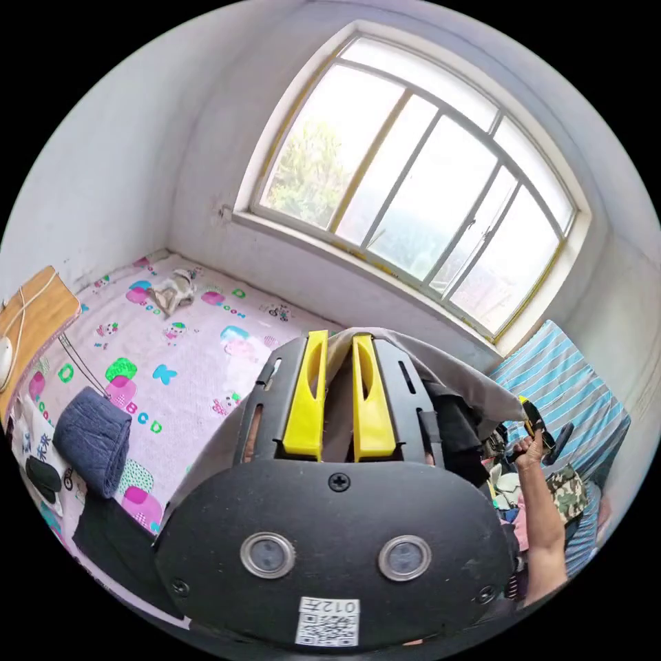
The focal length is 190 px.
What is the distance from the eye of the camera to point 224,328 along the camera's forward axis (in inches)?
43.00

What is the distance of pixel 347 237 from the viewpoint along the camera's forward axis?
1.46 metres

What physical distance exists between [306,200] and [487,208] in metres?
1.50

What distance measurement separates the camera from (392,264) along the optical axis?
5.053 ft

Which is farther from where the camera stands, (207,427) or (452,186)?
(452,186)

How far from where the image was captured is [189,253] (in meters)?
1.35

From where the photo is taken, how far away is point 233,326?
1137mm

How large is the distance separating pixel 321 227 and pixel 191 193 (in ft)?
3.63

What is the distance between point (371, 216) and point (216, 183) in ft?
3.95

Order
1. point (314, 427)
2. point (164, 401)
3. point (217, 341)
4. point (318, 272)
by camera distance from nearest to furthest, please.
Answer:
point (314, 427) → point (164, 401) → point (217, 341) → point (318, 272)

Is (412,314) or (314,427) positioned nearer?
(314,427)

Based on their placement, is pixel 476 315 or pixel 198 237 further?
pixel 476 315

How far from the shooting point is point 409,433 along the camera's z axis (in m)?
0.07

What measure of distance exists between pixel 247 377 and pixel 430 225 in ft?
5.55

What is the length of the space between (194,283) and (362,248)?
4.519 feet

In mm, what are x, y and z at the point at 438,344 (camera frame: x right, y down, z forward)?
(956, 80, 1605)

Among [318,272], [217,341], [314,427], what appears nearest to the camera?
[314,427]

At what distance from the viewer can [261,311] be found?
4.481 ft

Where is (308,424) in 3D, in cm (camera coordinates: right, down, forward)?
(-0.9, 3.4, 6.9)

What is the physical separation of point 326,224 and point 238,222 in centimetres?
67.5

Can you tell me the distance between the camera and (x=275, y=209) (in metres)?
1.30

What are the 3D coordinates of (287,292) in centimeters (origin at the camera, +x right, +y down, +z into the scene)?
(-37.3, -35.6, 153.9)

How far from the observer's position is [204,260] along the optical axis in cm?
139.3
